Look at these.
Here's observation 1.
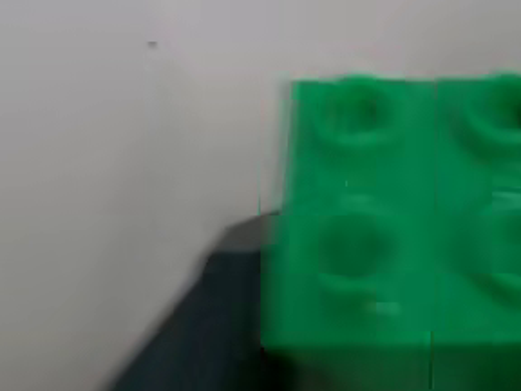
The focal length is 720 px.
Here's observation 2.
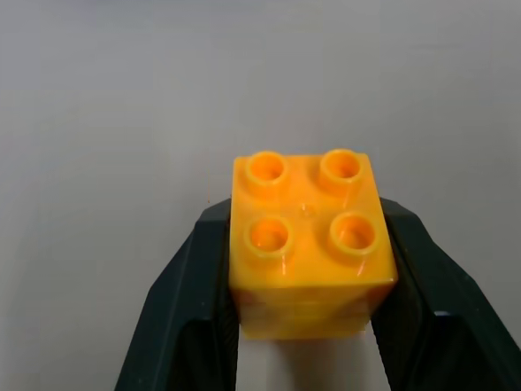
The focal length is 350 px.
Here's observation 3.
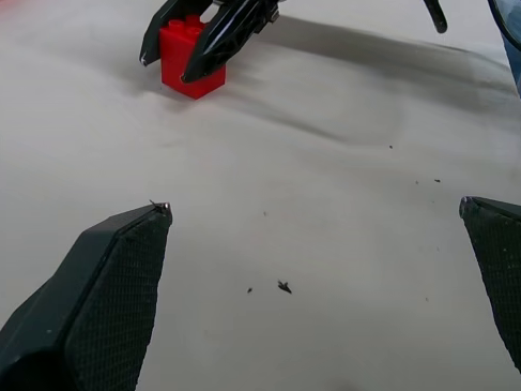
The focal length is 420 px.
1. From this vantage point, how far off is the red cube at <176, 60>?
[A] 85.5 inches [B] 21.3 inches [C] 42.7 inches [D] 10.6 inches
D
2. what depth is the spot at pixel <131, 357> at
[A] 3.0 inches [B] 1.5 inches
A
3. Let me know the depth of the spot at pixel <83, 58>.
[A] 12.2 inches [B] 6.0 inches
A
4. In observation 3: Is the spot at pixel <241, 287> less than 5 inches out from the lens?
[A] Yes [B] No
B
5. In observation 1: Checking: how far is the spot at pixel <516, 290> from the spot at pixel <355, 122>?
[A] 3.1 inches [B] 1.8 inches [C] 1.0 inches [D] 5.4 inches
C
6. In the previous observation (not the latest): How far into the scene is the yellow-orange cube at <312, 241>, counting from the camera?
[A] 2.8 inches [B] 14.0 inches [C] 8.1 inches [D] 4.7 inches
A
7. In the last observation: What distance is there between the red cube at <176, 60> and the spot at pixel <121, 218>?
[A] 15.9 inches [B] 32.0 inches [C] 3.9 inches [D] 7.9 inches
D
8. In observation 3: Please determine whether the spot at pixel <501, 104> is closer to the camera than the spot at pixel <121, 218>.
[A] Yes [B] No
B
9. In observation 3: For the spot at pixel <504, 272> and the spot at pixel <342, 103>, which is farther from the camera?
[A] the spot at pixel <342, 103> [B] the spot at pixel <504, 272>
A
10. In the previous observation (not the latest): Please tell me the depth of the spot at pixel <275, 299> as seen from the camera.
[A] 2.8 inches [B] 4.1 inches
A
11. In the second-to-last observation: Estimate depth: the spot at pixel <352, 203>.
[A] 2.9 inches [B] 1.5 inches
A
